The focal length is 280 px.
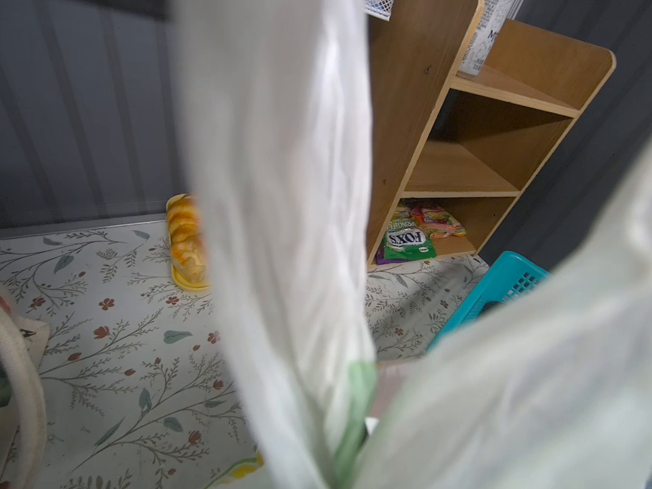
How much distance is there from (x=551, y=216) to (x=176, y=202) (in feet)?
2.414

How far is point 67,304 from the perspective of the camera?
0.374 m

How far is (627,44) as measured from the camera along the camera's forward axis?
459mm

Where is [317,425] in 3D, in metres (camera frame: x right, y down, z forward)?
(-0.002, 0.054, 0.091)

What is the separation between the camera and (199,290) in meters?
0.423

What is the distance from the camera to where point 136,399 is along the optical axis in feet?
1.044

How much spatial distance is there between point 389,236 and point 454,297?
0.174 meters

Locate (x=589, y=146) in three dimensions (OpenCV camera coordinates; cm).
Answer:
(50.4, -17.5, 51.8)

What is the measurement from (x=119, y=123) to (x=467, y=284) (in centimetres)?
66.6

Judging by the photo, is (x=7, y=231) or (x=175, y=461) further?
(x=7, y=231)

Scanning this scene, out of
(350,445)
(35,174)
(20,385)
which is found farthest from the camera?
(35,174)

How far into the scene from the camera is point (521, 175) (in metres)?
0.546

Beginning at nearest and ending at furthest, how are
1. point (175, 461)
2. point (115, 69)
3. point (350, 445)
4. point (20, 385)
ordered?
point (350, 445)
point (20, 385)
point (175, 461)
point (115, 69)

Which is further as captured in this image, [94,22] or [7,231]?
[7,231]

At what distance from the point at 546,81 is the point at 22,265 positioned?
33.79 inches

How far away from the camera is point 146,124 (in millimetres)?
452

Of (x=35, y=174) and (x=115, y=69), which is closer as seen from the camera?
(x=115, y=69)

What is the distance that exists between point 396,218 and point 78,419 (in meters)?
0.518

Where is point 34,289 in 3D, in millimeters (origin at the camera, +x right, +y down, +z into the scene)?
(-364, 53, 377)

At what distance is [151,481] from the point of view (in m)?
0.274

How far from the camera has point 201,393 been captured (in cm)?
33.5

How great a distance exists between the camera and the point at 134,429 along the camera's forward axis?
299 mm

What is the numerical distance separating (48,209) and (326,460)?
59.3 cm
